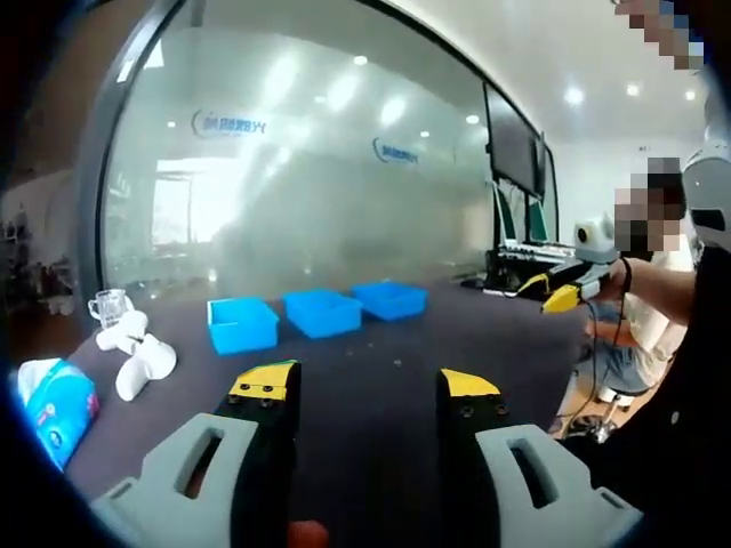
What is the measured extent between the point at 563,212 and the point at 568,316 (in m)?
3.297

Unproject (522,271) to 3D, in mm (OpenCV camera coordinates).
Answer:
(539, 24, 746)

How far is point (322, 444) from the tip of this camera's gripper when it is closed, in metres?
0.123

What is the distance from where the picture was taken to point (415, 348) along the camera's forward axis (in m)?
0.371

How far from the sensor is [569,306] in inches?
9.03

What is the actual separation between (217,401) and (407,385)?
0.747ft

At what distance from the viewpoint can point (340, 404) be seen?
229 mm

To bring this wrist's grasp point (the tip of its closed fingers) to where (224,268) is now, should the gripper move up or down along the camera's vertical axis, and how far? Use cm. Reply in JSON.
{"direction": "up", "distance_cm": 3.8}

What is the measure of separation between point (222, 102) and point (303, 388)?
771 millimetres

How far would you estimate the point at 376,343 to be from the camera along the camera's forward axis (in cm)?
39.5

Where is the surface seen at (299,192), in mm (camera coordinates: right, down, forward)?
(-220, -221, 696)

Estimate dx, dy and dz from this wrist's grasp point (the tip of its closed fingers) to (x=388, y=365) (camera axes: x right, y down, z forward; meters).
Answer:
(0.027, 0.092, 0.195)

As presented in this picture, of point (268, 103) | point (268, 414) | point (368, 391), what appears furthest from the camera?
point (268, 103)

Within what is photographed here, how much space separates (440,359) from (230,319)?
0.413 m

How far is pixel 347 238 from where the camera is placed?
816mm

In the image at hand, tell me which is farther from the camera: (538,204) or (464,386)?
(538,204)

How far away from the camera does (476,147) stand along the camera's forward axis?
1.271m

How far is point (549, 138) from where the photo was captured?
231.0 cm

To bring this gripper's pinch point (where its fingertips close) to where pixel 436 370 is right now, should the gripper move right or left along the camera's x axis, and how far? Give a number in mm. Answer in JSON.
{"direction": "right", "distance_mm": 91}

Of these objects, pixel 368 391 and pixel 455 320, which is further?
pixel 455 320

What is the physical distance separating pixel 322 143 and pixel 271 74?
32.2cm

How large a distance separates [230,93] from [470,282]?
1051 mm

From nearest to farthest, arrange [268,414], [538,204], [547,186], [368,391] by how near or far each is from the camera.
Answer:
[268,414]
[368,391]
[538,204]
[547,186]

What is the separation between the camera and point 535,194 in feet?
3.188

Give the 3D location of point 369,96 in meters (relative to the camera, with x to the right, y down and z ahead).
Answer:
(-0.009, -0.670, 0.798)

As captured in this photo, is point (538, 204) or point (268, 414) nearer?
point (268, 414)

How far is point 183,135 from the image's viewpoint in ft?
1.481
